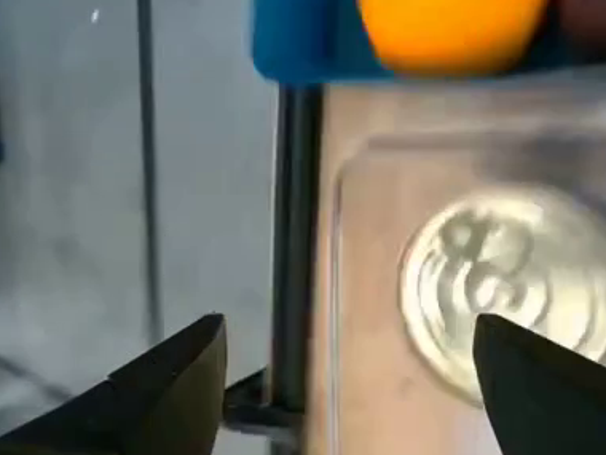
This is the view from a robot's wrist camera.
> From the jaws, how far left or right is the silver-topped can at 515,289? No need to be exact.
Just about 0.09m to the right.
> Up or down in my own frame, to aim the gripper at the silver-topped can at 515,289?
It's down.
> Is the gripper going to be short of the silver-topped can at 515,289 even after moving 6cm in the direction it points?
yep
